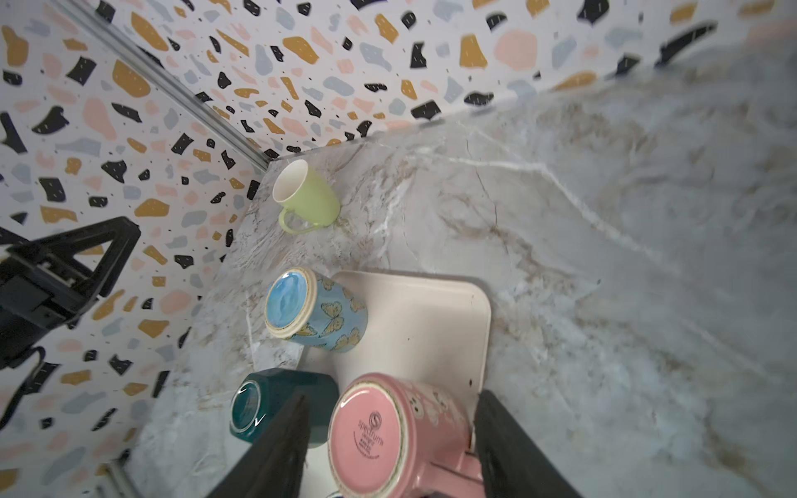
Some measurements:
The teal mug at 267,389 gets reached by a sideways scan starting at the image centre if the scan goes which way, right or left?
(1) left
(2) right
1

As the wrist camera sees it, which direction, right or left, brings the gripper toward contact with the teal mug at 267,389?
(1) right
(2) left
2

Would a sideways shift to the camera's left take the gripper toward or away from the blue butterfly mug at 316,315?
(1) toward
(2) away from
1

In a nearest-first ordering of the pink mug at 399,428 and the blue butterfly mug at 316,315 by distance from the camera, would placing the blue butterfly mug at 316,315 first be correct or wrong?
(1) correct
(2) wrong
2

